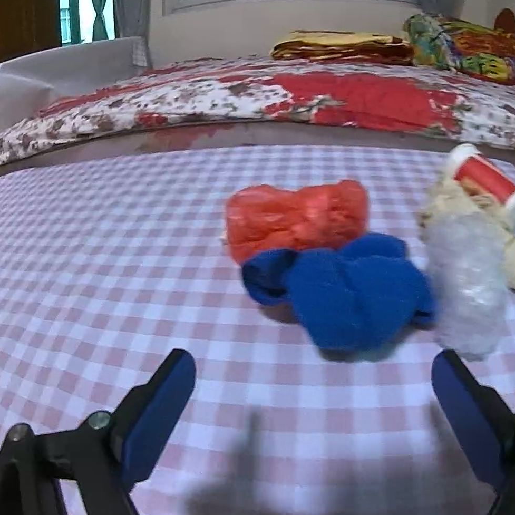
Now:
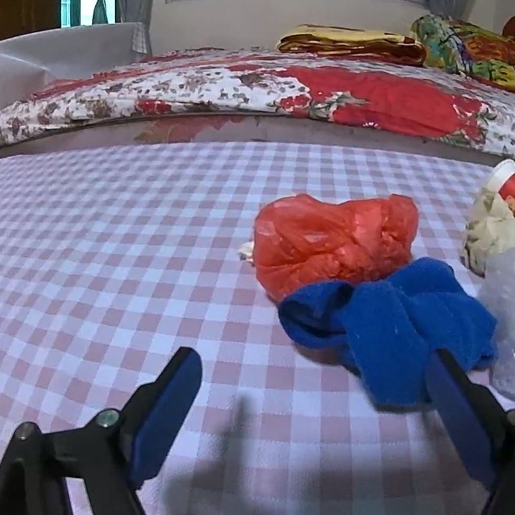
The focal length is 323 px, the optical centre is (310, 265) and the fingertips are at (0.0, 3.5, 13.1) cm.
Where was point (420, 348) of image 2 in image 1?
[348, 297]
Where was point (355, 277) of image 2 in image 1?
[307, 249]
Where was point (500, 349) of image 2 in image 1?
[438, 306]
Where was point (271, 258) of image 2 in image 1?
[239, 237]
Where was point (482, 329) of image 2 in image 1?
[413, 286]
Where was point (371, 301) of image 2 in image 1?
[311, 263]
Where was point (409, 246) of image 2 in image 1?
[363, 224]
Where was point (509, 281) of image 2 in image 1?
[442, 244]
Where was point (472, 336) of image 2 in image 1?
[403, 292]
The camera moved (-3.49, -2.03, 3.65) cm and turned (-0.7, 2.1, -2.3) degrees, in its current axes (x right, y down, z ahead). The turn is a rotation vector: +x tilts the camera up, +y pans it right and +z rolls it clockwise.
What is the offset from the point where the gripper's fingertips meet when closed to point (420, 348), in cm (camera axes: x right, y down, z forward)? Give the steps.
Same point in image 1: (348, 297)
Lens distortion: too large to triangulate
Estimated depth ≈ 13.0 cm
Right of the camera ≈ 4.8 cm
Down from the camera ≈ 3.6 cm
Offset = (right, down, depth) − fingertips = (4.8, 3.6, 13.0) − (0.0, 3.5, 13.1) = (4.8, 0.1, -0.1) cm
Between the fingers? maybe
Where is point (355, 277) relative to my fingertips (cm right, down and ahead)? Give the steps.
Same point in image 1: (307, 249)
Lens distortion: small
Corrected for the turn = (307, 249) rotated by (0.7, -2.1, 2.3) degrees = (296, 245)
Shift in x = 296 − 355 = -59 px
Pixels from centre = 296 − 310 = -14 px
Depth = (focal length × move right − pixels from centre × move ahead) ÷ shift = (323 × (-3.49) − (-14) × 3.65) ÷ (-59) = (-1127.27 − (-51.1)) ÷ (-59) = -1076.17 ÷ (-59) = 18.2 cm
Right of the camera = (x − centre x) × depth ÷ focal length = (355 − 310) × 18.2 ÷ 323 = 2.5 cm
Down from the camera = (y − centre y) × depth ÷ focal length = (277 − 265) × 18.2 ÷ 323 = 0.7 cm
Offset = (right, down, depth) − fingertips = (2.5, 0.7, 18.2) − (0.0, 3.5, 13.1) = (2.5, -2.8, 5.1) cm
Between the fingers? no
